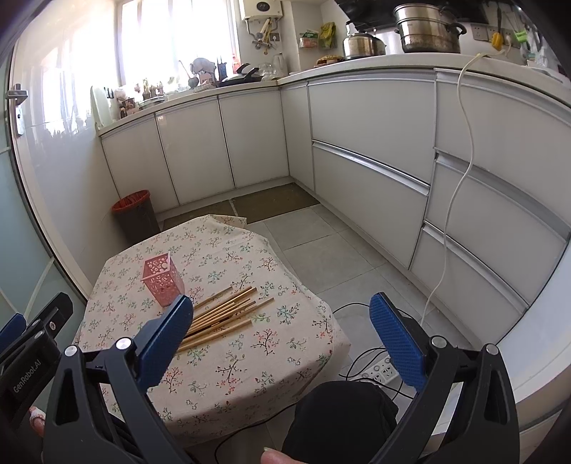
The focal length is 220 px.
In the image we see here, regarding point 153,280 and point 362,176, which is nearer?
point 153,280

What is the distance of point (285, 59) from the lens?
1.46 m

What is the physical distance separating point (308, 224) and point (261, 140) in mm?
664

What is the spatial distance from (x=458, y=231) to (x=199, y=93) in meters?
1.41

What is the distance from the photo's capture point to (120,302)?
0.48m

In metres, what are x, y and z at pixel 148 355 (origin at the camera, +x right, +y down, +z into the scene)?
(-0.050, 0.045, 0.062)

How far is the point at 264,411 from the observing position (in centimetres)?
35.8

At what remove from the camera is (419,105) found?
42.7 centimetres

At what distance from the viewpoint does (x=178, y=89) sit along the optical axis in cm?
141.9

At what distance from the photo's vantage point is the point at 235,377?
1.054ft

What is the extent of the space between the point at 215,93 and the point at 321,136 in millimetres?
707

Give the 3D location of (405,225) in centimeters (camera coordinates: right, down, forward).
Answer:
(41.5, -3.4, 65.4)

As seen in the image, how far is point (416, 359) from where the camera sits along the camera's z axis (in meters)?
0.06

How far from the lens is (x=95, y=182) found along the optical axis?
0.87 meters

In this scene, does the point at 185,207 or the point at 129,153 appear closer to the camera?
the point at 129,153

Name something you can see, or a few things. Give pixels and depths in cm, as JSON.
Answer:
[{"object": "floor power strip", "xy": [382, 373], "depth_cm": 47.3}]

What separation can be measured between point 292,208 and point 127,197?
1066 millimetres

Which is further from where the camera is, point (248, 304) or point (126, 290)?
point (126, 290)
